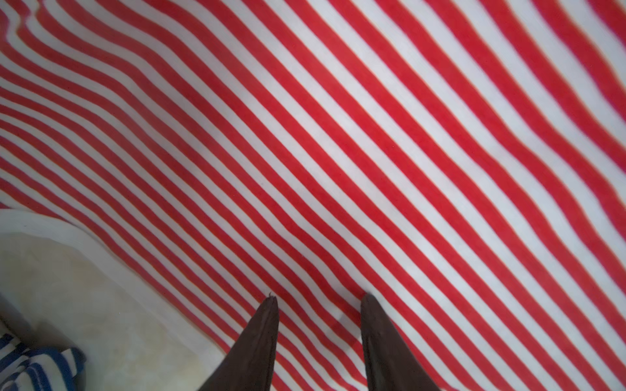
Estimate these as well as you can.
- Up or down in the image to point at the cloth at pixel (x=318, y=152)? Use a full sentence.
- To face the cloth at pixel (x=318, y=152) head-on, the arm should shift in its camera frame up.
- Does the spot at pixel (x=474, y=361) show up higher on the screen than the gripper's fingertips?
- No.
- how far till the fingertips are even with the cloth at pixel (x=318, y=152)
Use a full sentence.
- The approach depth from the fingertips to the cloth at pixel (x=318, y=152) is about 1.9 centimetres.
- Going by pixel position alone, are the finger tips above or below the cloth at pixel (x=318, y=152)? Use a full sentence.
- In the shot, the finger tips are below the cloth at pixel (x=318, y=152).
